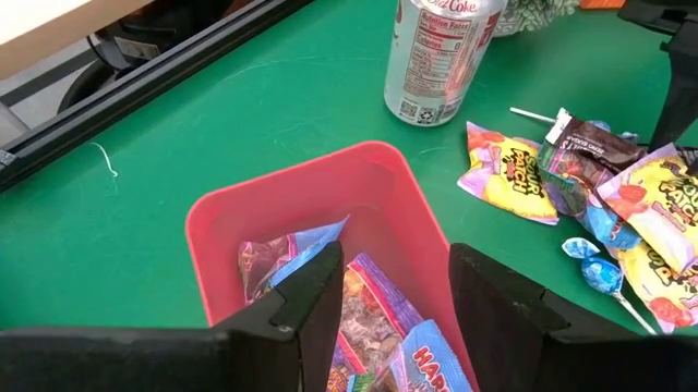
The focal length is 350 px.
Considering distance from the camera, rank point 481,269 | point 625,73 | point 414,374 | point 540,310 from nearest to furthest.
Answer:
point 540,310 → point 481,269 → point 414,374 → point 625,73

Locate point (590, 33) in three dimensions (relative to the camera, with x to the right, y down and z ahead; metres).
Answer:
(0.243, -0.169, 0.355)

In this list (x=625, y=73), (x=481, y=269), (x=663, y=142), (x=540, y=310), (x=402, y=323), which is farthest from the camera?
(x=625, y=73)

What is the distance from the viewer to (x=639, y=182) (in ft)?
0.811

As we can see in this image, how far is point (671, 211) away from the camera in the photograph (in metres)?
0.240

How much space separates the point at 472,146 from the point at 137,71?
0.286 metres

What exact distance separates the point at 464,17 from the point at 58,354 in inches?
8.78

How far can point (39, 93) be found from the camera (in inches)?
49.40

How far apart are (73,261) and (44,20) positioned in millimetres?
224

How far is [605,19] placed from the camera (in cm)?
36.5

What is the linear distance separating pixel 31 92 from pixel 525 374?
1736mm

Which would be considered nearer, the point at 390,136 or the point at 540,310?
the point at 540,310

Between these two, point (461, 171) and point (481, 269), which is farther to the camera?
point (461, 171)

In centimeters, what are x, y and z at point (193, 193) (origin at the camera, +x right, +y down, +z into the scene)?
(-12.1, -0.4, 26.8)

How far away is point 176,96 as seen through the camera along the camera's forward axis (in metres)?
0.305

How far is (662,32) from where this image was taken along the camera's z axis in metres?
0.262

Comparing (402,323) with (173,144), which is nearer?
(402,323)

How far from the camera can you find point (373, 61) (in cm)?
32.9

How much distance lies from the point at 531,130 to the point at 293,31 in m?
0.239

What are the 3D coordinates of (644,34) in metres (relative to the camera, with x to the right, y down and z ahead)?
(0.298, -0.168, 0.356)

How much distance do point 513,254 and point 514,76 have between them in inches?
6.84

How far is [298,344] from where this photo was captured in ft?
0.189

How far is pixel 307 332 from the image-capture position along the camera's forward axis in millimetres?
62
